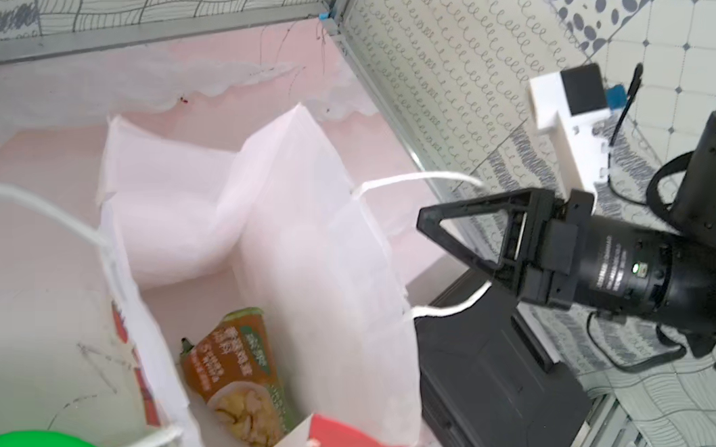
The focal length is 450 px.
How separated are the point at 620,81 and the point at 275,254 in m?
0.414

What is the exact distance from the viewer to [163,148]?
274mm

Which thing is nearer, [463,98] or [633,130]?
[633,130]

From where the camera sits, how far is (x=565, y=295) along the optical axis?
234 mm

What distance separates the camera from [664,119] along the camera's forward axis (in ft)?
1.499

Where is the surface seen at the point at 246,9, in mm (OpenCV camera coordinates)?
(-146, -276, 688)

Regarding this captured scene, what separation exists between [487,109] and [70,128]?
1.592 feet

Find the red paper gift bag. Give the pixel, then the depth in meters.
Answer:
(316, 277), 0.340 meters

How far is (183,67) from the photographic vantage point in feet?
1.952

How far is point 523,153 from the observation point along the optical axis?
2.022 ft

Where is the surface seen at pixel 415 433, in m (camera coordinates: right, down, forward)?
(0.031, 0.103, 0.231)

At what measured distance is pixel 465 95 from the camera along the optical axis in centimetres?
66.1

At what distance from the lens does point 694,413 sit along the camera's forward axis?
545 mm

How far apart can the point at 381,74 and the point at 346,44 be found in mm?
70

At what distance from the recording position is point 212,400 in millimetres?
429

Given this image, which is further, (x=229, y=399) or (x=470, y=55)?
(x=470, y=55)

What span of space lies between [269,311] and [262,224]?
8.1 centimetres

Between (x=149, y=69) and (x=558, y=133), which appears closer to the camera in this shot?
(x=558, y=133)
